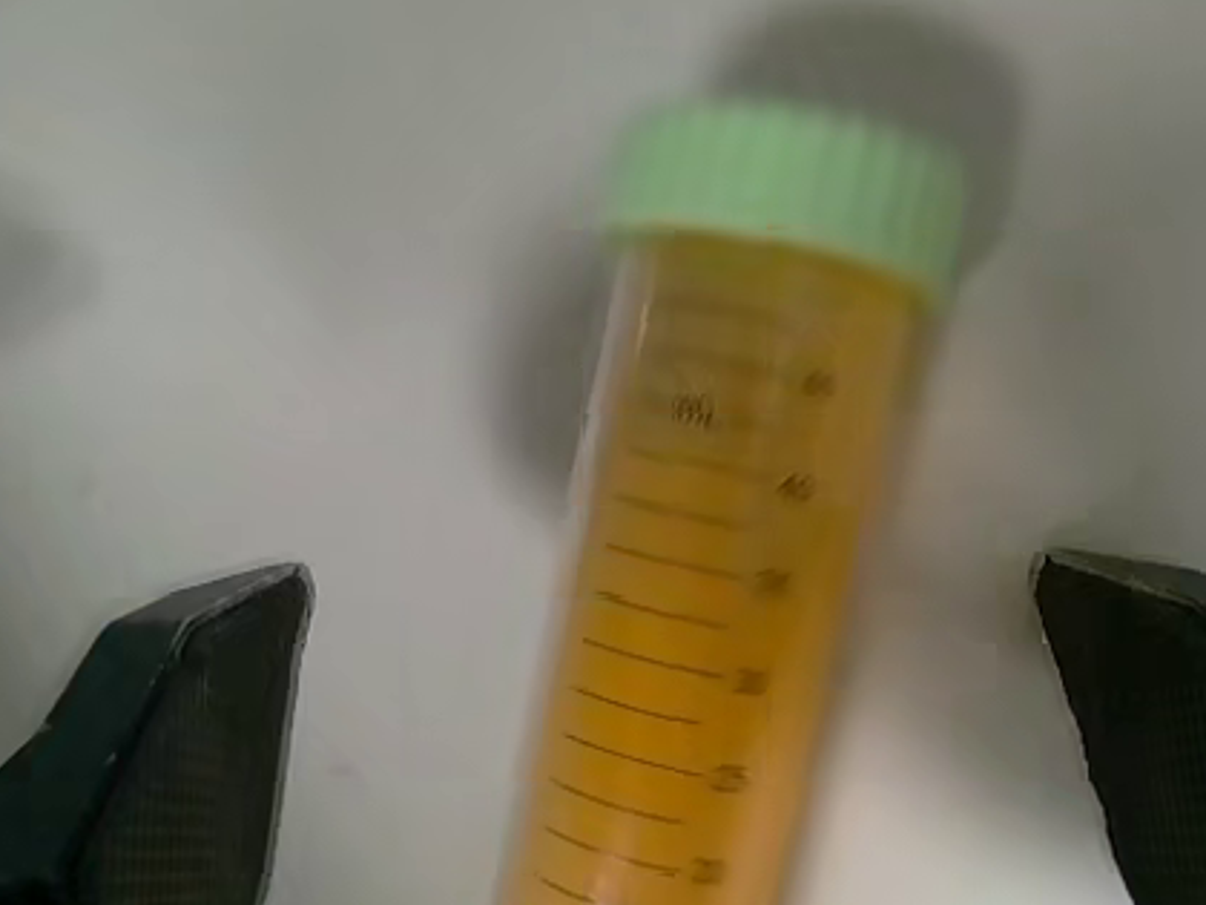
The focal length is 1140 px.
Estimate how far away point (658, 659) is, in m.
0.10
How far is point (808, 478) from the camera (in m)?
0.10
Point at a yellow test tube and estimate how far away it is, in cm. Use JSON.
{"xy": [785, 234], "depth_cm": 9.8}
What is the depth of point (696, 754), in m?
0.10
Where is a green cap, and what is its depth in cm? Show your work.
Pixel: (859, 191)
Endpoints: (621, 149), (961, 223)
Size in pixels = √((961 − 621)² + (223 − 149)²) = 348 px
Real size ≈ 3.2 cm
Distance = focal length × real size ÷ size in pixels = 1140 × 3.2 ÷ 348 = 10.5 cm
